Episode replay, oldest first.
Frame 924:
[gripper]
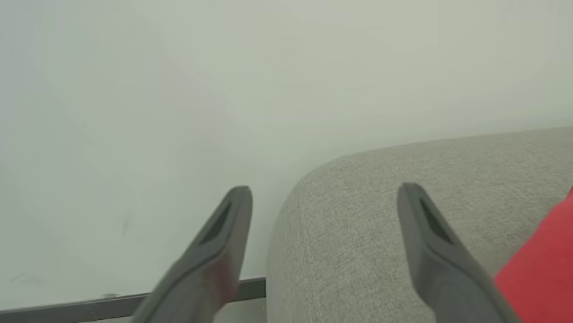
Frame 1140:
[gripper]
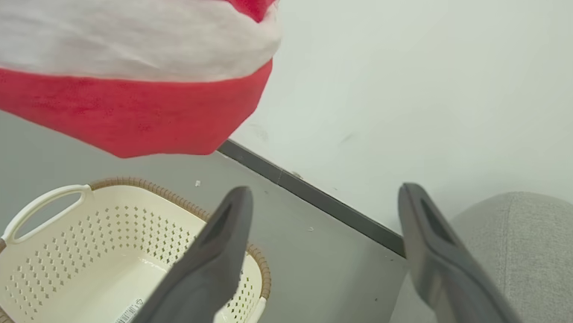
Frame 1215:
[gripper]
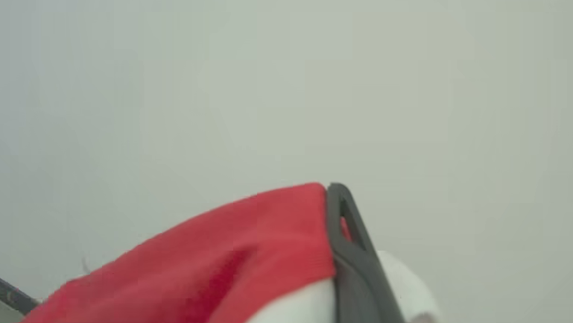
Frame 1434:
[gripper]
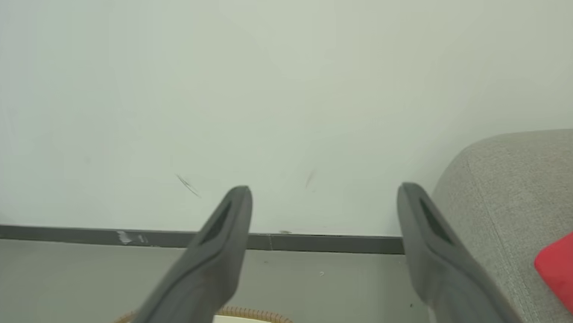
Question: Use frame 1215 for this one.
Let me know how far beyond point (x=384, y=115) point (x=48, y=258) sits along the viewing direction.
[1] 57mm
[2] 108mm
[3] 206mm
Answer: [3]

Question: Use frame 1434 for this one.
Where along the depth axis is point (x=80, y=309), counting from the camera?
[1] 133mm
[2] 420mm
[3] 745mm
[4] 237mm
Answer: [3]

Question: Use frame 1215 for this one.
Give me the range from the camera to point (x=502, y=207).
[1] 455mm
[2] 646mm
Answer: [1]

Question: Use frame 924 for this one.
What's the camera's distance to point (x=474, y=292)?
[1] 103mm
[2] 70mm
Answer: [2]

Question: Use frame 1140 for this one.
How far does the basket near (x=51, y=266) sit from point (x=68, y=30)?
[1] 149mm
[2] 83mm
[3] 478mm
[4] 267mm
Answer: [3]

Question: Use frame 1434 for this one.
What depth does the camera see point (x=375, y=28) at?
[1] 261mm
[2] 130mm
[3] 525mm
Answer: [3]

